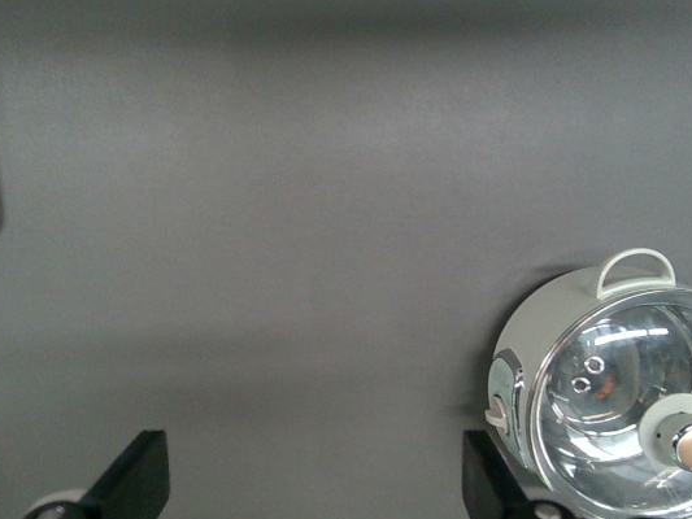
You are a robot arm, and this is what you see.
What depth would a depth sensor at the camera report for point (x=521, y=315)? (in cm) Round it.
56
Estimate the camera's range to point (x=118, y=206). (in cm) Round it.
57
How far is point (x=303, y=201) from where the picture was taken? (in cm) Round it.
57
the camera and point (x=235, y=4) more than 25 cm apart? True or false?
True
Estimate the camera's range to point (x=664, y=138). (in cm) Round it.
56
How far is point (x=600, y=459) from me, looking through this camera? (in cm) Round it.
50
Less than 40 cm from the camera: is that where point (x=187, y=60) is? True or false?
False
